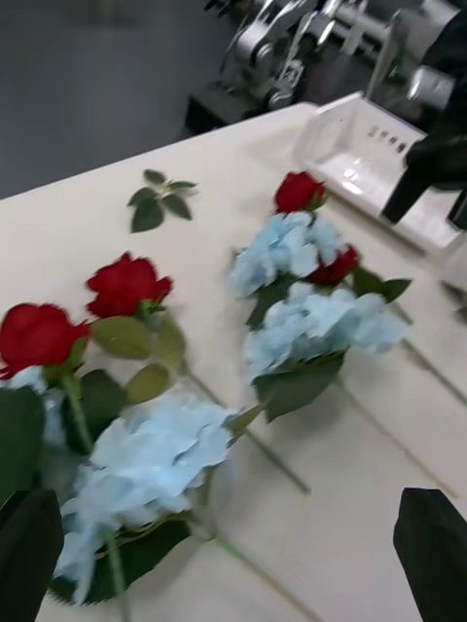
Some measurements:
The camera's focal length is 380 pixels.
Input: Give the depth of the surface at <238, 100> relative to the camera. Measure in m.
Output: 2.42 m
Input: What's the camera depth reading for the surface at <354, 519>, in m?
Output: 0.37 m
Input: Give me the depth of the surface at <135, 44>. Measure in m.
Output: 3.12 m
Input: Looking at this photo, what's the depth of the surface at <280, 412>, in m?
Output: 0.36 m
